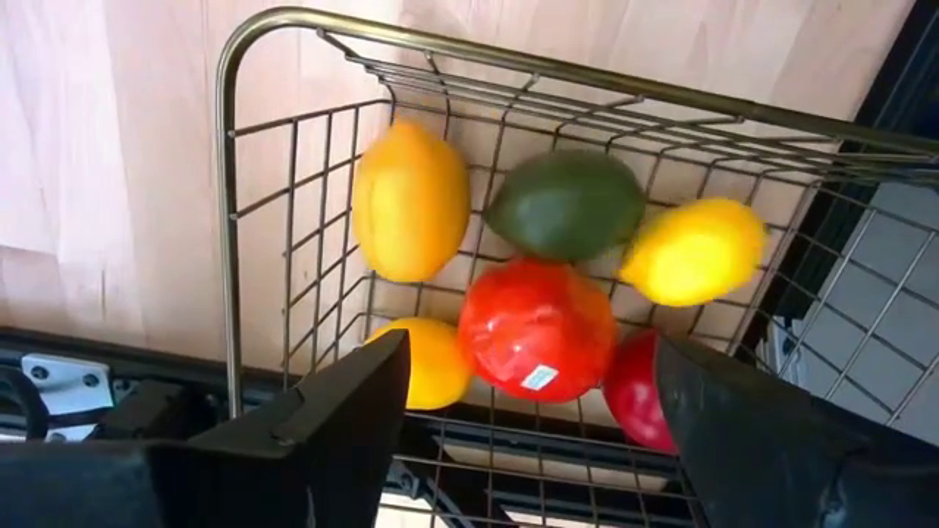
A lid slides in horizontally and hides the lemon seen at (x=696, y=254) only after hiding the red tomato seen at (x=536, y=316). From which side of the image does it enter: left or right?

Left

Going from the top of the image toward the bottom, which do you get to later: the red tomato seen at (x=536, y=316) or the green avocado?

The red tomato

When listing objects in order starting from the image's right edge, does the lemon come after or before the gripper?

Before

